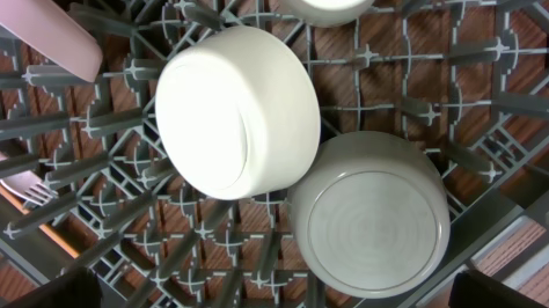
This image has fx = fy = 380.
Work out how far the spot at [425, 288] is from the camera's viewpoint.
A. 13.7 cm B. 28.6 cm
B.
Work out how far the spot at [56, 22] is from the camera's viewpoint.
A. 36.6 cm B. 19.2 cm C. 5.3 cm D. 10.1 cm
B.
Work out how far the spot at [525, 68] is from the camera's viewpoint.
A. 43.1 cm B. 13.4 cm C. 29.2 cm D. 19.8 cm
C.
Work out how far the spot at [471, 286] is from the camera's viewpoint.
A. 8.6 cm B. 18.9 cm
A.
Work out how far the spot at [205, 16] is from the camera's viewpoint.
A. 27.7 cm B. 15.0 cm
A.
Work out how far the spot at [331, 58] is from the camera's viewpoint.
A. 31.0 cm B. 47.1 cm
A.
